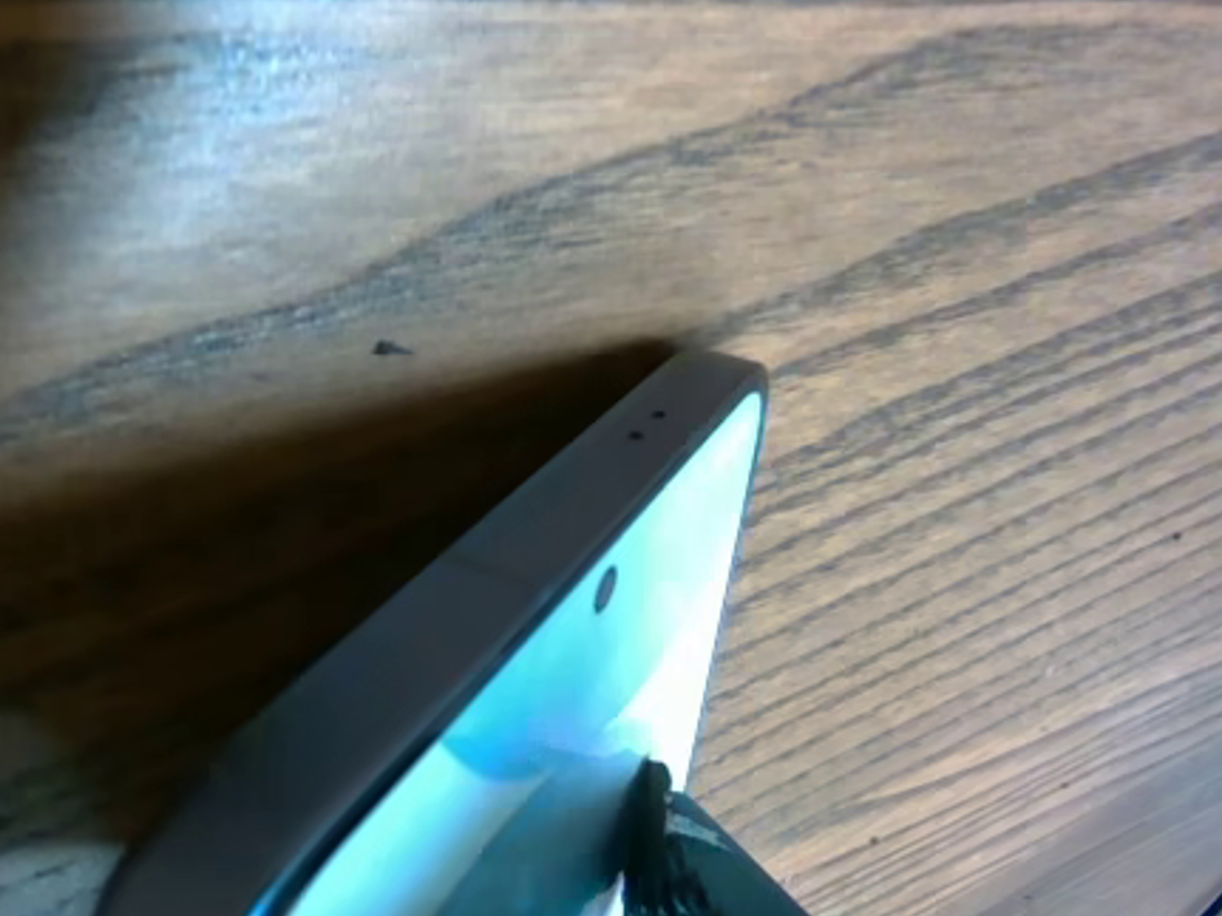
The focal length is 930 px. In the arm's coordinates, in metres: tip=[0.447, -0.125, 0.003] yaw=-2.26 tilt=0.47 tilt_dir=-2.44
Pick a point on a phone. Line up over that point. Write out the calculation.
Phone: pixel (378, 872)
Going straight down, the gripper lands at: (475, 830)
Offset right in the image ≈ -0.016 m
Offset up in the image ≈ 0.028 m (as if seen from straight overhead; perspective puts the point's pixel below the landing spot)
Image right, in the arm's axes = (cos(yaw), sin(yaw)) = (cos(-2.26), sin(-2.26)) = (-0.636, -0.772)
Image up, in the arm's axes = (-sin(yaw), cos(yaw)) = (0.772, -0.636)
Move = offset right × image right + offset up × image up = -0.016 × (-0.636, -0.772) + 0.028 × (0.772, -0.636) = (0.032, -0.005) m
Goal = tip + move = (0.447, -0.125) + (0.032, -0.005) = (0.479, -0.130) m
Length of the move = √(0.032² + (-0.005)²) = 0.032 m
Already lined up (within 0.02 m)? 0.032 ≥ 0.02, so no
